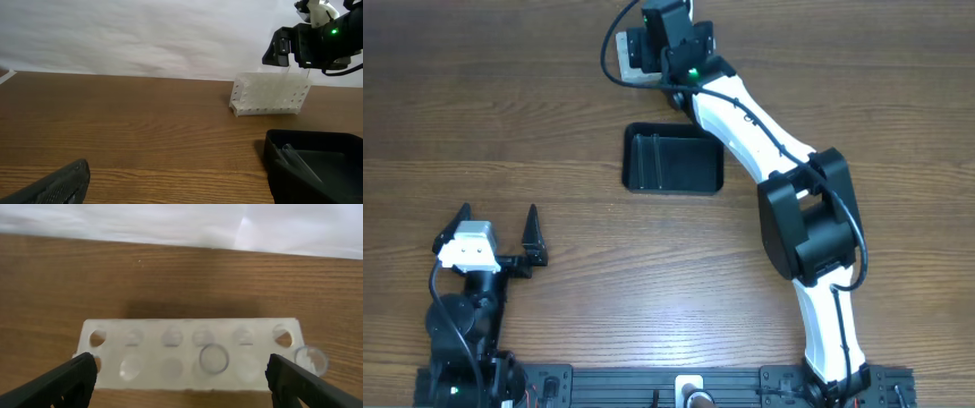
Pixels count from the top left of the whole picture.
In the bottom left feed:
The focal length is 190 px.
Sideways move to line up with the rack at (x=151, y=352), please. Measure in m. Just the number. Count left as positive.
+0.027

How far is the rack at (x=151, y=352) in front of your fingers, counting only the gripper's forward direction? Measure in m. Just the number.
0.035

